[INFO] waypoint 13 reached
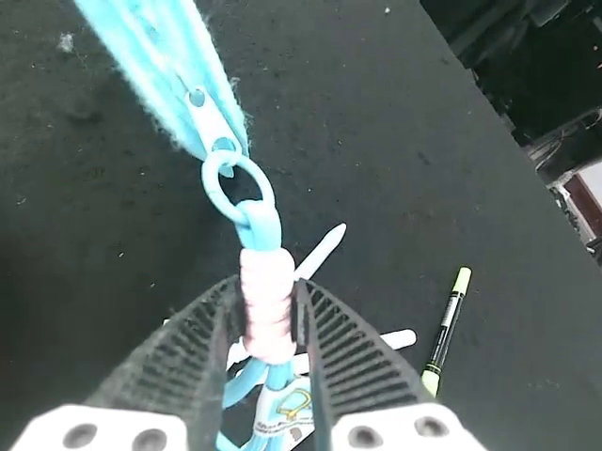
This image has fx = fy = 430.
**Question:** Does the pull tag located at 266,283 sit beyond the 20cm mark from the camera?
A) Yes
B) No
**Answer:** B

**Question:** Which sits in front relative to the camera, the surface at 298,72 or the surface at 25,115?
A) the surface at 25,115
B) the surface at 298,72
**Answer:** A

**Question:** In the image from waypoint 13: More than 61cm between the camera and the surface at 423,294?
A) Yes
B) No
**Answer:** B

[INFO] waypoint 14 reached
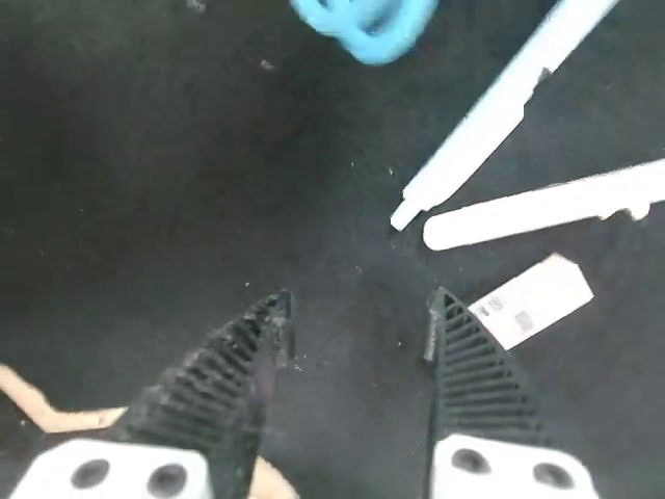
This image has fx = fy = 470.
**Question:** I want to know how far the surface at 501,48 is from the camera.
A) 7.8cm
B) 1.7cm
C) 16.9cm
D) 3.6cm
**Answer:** C

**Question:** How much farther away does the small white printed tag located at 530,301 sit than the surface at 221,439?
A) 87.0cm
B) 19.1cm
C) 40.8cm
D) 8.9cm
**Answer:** D

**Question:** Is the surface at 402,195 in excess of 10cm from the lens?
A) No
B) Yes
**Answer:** B

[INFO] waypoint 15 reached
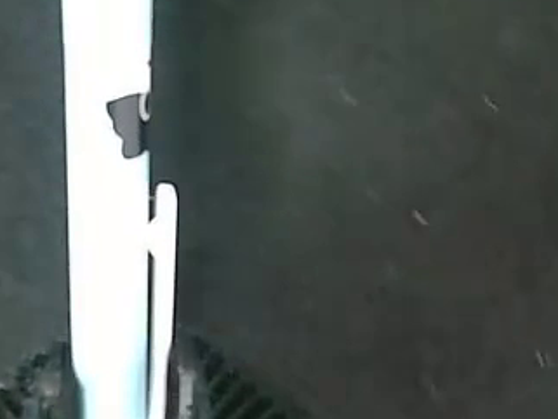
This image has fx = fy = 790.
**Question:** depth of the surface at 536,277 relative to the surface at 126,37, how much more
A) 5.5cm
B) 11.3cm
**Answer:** A

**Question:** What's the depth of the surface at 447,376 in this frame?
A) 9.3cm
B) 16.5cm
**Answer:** B

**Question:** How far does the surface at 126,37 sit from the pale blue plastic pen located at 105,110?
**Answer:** 1.0cm

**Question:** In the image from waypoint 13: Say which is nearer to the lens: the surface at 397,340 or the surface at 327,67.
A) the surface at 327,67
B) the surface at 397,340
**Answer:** B

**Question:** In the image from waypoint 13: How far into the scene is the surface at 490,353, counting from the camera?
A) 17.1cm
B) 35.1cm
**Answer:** B

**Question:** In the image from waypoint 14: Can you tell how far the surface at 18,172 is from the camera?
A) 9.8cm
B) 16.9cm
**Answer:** B

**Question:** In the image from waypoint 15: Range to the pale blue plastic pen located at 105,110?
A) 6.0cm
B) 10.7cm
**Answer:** B

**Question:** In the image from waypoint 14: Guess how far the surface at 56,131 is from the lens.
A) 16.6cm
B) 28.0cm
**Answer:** A

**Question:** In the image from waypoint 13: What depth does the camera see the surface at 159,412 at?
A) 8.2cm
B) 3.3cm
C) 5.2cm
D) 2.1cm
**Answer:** A

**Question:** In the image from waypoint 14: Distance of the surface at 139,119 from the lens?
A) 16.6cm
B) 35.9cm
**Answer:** A

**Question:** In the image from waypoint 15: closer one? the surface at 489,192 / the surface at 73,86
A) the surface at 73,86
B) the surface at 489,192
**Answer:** A

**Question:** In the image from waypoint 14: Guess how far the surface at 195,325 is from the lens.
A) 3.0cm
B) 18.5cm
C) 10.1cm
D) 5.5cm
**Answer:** B

